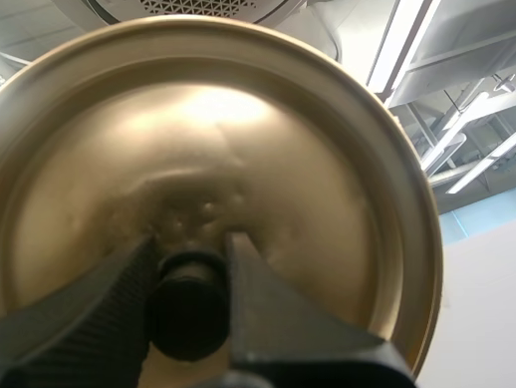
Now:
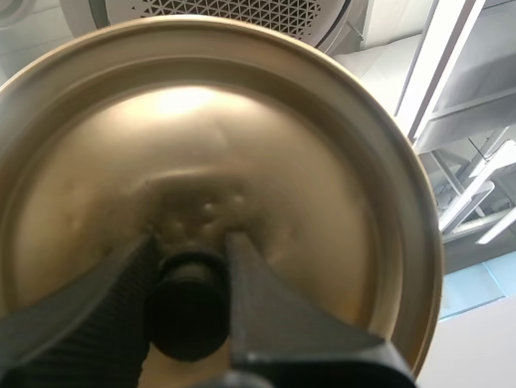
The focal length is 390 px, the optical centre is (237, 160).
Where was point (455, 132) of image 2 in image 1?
[432, 83]
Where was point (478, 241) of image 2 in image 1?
[448, 191]
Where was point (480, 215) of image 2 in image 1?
[451, 167]
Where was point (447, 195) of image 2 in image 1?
[421, 147]
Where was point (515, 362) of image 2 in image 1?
[478, 295]
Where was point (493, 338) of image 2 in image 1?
[459, 275]
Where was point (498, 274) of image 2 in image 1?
[465, 222]
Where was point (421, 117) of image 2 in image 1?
[399, 68]
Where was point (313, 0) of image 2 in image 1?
out of view
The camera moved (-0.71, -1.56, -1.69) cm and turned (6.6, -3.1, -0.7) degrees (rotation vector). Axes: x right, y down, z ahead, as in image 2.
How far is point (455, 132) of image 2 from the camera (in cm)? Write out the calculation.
Match in image 1: (432, 83)
Lens distortion: small
Corrected for the turn = (432, 83) rotated by (-6.6, 3.1, 0.7) degrees = (456, 130)
Parallax in y = 130 - 132 = -2 px, too small to triangulate
Estimated depth ≈ 276.1 cm
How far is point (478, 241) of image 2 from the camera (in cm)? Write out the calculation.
Match in image 1: (448, 191)
Lens distortion: small
Corrected for the turn = (448, 191) rotated by (-6.6, 3.1, 0.7) degrees = (479, 241)
Parallax in x = 479 - 478 = 1 px, too small to triangulate
Estimated depth ≈ 547.9 cm
